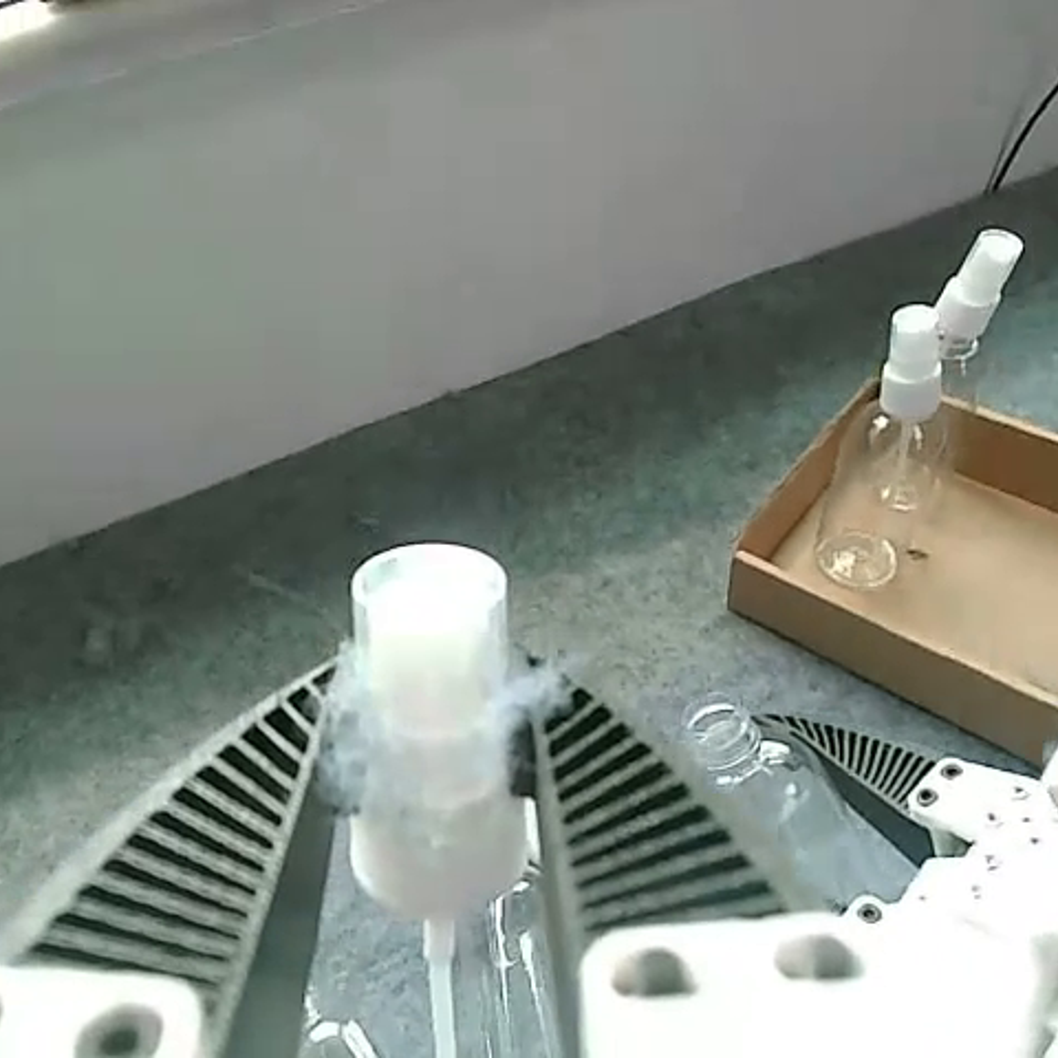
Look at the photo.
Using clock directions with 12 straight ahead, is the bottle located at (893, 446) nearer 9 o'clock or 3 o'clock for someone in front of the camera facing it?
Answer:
9 o'clock
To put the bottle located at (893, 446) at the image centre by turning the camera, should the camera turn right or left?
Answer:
right
